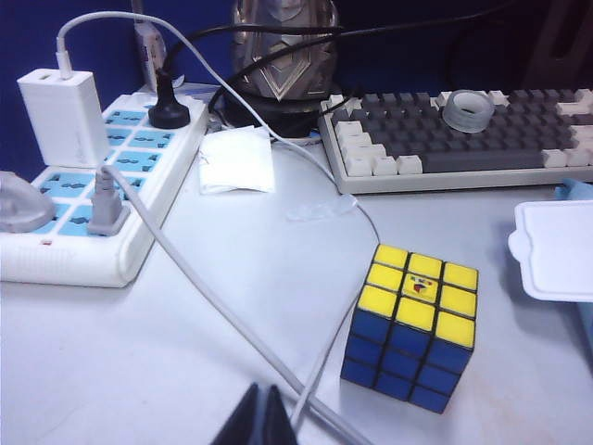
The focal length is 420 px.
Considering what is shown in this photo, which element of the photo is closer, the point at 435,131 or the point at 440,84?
the point at 435,131

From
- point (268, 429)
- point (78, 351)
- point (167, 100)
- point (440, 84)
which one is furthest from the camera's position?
point (440, 84)

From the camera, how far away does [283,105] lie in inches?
18.40

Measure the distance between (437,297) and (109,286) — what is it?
0.703 feet

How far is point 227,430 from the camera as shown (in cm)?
7.9

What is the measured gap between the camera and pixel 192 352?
25.3 centimetres

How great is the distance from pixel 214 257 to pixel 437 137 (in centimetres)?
24.5

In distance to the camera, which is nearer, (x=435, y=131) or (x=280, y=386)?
(x=280, y=386)

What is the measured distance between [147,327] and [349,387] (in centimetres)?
13.0

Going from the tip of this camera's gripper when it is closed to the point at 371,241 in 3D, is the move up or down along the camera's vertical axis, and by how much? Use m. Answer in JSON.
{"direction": "up", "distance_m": 0.023}

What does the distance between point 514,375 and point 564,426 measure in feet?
0.113

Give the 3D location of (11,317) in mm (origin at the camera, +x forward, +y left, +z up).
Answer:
(268, 186, -60)

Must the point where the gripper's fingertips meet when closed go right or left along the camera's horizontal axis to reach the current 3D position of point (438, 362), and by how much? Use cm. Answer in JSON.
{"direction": "right", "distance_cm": 7.4}

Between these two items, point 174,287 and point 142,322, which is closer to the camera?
point 142,322

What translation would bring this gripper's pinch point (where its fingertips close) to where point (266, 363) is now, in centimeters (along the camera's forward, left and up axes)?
(15.4, 1.3, -4.5)

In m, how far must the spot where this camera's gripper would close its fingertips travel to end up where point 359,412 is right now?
0.152

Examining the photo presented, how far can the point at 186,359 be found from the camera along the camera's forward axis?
9.82 inches

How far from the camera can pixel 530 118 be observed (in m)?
0.443

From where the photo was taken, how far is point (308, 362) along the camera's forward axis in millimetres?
250

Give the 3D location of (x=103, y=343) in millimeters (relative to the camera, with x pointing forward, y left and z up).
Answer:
(256, 121, -72)

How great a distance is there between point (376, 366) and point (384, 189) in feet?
0.653

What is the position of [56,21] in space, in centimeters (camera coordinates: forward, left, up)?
(37.9, 22.2, 18.2)

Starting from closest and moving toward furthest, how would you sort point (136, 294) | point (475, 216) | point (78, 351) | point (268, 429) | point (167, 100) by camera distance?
point (268, 429) < point (78, 351) < point (136, 294) < point (475, 216) < point (167, 100)

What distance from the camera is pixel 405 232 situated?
353mm

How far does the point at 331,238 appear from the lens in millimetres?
343

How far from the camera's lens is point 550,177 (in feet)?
1.314

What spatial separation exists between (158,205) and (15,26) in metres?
0.176
